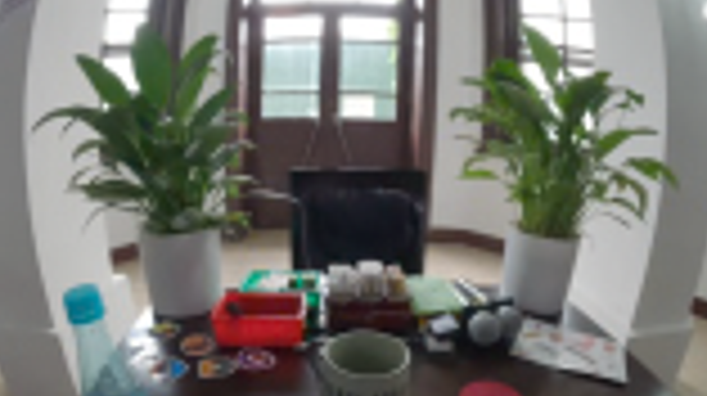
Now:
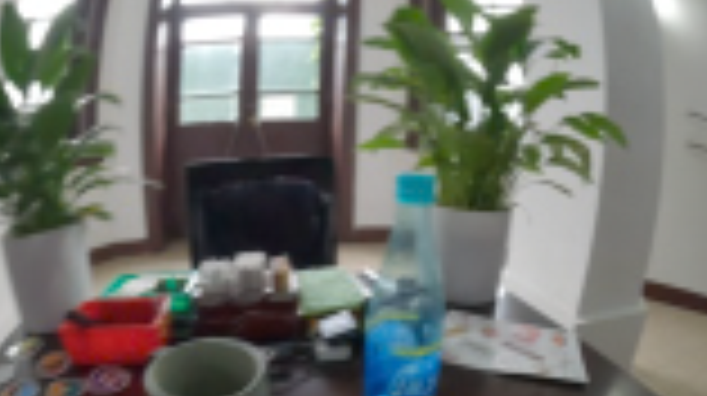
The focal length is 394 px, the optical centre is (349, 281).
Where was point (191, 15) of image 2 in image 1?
[269, 14]
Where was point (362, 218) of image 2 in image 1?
[437, 218]
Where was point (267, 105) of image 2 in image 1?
[348, 105]
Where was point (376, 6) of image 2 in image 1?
[452, 14]
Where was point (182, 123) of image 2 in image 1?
[264, 118]
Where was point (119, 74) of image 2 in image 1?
hidden
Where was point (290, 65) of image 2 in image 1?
[369, 66]
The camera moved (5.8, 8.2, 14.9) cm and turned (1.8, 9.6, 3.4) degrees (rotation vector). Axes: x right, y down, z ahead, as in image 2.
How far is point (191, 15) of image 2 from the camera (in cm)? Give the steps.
Same point in image 1: (269, 14)
Lens distortion: too large to triangulate
Estimated depth ≈ 269.8 cm
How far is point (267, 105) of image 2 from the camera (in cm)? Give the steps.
Same point in image 1: (348, 105)
Lens distortion: too large to triangulate
Estimated depth ≈ 326.9 cm
